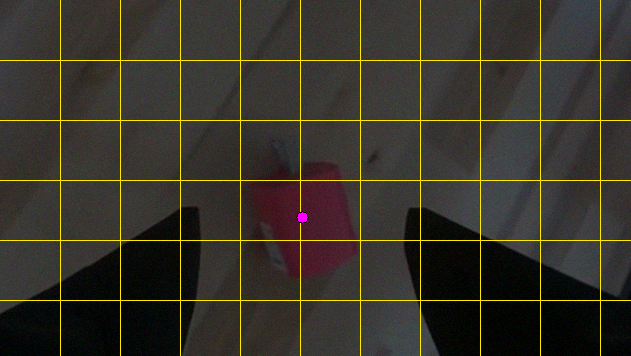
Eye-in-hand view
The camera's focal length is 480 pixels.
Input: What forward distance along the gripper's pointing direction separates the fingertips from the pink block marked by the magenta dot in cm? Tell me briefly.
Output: 7 cm along the approach axis.
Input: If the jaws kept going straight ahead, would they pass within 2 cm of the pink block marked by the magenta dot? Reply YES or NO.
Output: NO
